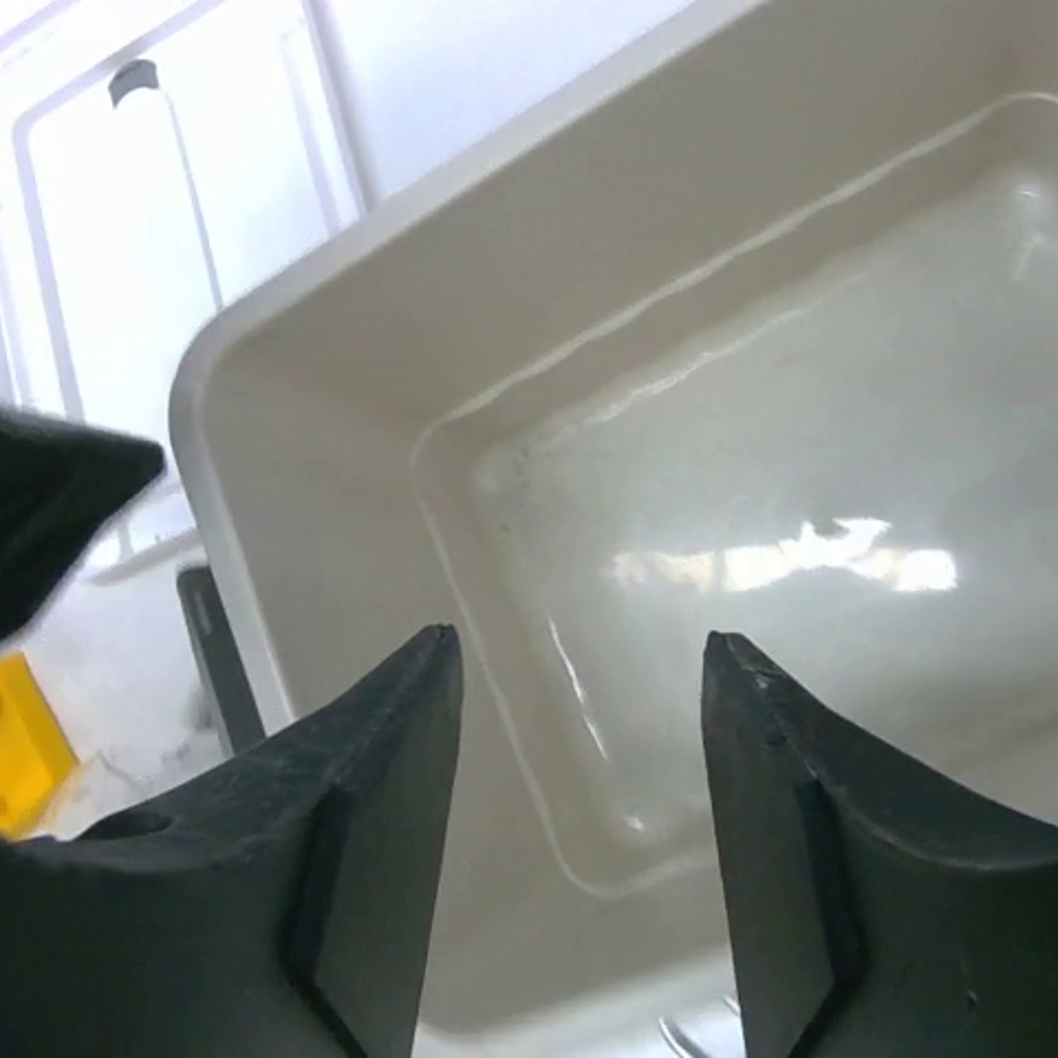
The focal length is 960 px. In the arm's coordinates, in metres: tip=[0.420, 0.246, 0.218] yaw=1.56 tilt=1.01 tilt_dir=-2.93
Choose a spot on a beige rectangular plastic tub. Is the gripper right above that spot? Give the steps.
Beige rectangular plastic tub: at (940, 347)
Spot straight below the gripper: (787, 633)
Gap right in the image ≈ 0.057 m
Gap up in the image ≈ 0.101 m
Image right, in the arm's axes = (cos(yaw), sin(yaw)) = (cos(1.56), sin(1.56)) = (0.011, 1.000)
Image up, in the arm's axes = (-sin(yaw), cos(yaw)) = (-1.000, 0.011)
Move = gap right × image right + gap up × image up = 0.057 × (0.011, 1.000) + 0.101 × (-1.000, 0.011) = (-0.100, 0.058) m
New position = tip + move = (0.420, 0.246) + (-0.100, 0.058) = (0.320, 0.304) m
Distance to move = √((-0.100)² + 0.058²) = 0.116 m
Lined up (within 0.02 m)? 0.116 ≥ 0.02, so no
